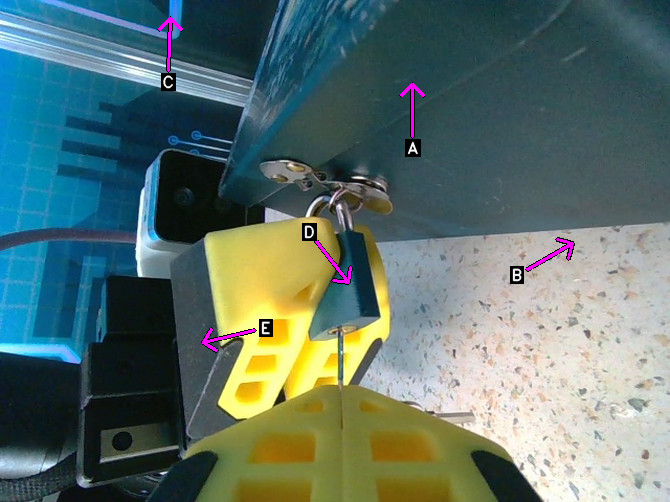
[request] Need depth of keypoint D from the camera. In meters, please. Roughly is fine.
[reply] 0.10
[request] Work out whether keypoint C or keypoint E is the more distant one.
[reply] keypoint C
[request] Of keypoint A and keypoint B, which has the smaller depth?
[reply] keypoint A
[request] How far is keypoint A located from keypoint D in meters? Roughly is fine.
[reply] 0.05
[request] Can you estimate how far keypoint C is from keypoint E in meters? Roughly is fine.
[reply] 0.70
